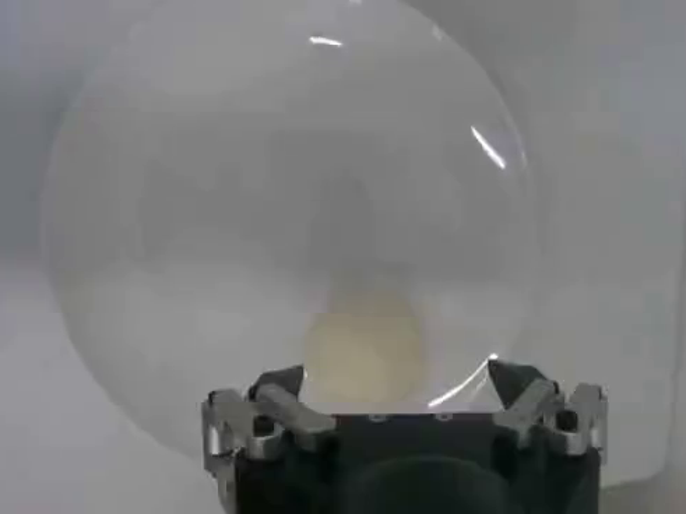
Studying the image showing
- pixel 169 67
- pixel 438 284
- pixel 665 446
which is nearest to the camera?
pixel 169 67

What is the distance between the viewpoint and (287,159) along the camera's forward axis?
0.980 ft

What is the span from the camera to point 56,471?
27.9cm

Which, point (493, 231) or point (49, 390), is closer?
point (49, 390)

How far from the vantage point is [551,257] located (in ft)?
1.175

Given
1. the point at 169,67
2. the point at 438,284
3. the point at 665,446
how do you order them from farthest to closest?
the point at 665,446 → the point at 438,284 → the point at 169,67

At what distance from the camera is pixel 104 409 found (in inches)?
11.19

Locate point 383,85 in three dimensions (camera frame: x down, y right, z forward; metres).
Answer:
(-0.114, 0.028, 0.304)

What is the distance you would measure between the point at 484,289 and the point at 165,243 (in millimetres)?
221

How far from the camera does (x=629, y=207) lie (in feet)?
1.236

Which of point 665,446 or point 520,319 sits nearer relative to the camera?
point 520,319

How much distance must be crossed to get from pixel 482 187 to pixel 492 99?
0.061m

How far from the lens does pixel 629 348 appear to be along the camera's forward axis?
386 millimetres

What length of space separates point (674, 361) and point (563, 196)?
0.201 metres

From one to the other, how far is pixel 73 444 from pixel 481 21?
0.394m

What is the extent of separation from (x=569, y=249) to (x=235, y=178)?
267mm

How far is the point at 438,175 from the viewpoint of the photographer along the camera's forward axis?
0.322 m

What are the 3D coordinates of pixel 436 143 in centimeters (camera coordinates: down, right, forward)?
(-8.0, 6.6, 31.8)

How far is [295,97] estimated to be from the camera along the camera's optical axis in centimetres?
29.4

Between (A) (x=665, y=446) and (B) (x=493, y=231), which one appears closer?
(B) (x=493, y=231)

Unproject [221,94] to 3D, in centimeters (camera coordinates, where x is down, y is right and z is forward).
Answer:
(-9.8, -7.3, 28.2)

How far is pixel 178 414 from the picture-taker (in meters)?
0.283

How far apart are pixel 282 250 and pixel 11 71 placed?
0.178 metres
